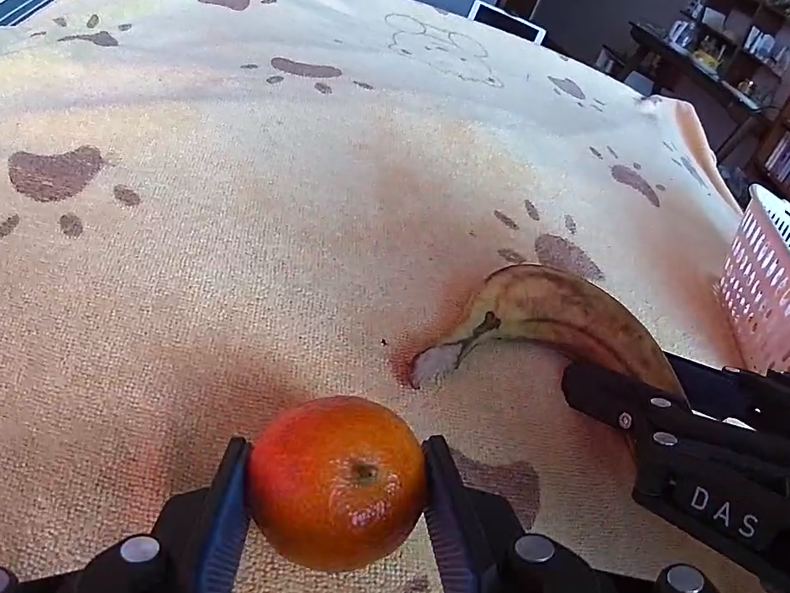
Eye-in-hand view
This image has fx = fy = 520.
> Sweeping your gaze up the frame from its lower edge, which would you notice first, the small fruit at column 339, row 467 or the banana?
the small fruit
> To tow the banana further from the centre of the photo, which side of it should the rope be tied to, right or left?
right
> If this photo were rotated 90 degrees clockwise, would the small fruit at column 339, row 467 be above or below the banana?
above
